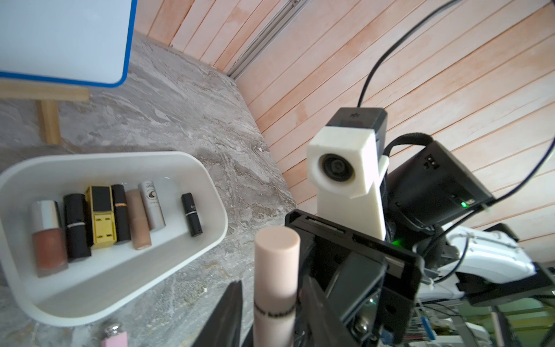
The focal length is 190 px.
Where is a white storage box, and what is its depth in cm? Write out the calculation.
Location: (70, 298)
Edges: (110, 153), (116, 309)
Apparent size = sqrt((116 - 110)^2 + (309 - 153)^2) = 156 px
True size ≈ 16.8 cm
Distance from the camera = focal length * true size / apparent size = 190 * 16.8 / 156 = 20.5 cm
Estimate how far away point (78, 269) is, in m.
0.227
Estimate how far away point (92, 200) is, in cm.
24.5
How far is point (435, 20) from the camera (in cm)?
53.6
